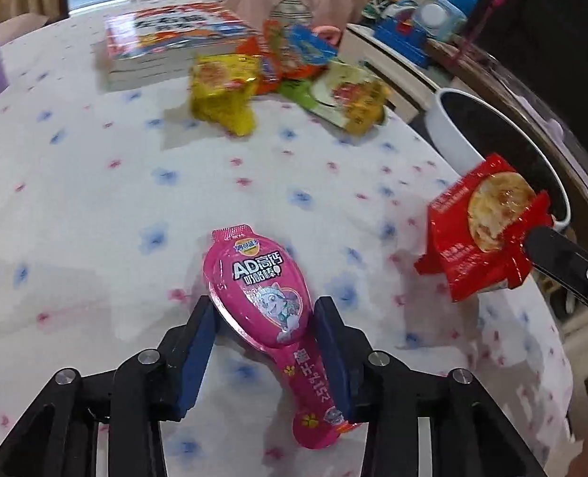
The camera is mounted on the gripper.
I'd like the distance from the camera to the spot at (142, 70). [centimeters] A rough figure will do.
19 cm
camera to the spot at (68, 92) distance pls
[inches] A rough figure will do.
7 in
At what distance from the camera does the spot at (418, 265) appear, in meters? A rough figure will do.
0.16 m
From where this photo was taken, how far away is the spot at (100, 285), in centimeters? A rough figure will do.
11 cm
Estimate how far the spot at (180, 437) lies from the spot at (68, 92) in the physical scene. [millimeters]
278 mm
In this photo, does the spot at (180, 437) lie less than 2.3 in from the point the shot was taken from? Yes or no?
No
